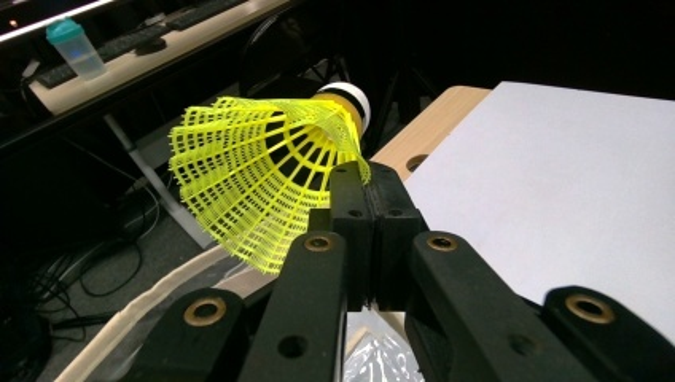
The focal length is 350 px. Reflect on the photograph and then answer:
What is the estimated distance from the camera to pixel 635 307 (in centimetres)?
30.6

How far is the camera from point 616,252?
348mm

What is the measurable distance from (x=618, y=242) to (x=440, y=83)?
4.186 feet

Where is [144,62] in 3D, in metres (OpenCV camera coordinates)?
(-0.566, -0.375, 1.002)

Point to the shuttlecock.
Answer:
(263, 180)

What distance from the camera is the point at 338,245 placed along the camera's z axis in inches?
2.91

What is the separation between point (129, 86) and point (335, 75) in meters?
0.75

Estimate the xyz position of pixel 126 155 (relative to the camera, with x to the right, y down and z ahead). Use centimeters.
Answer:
(-97.7, -16.7, 158.8)

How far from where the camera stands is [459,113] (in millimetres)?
625

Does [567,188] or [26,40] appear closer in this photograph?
[567,188]

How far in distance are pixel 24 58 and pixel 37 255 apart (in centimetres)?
77.4

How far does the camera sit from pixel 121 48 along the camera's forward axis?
113.1cm

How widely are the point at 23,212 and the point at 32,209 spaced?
0.03 meters

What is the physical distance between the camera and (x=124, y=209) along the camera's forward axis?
5.525 feet

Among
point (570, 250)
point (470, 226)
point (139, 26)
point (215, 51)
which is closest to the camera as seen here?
point (570, 250)

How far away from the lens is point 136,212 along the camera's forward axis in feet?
5.56

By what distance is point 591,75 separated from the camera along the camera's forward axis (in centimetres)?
97.9

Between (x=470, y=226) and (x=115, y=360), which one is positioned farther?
(x=470, y=226)
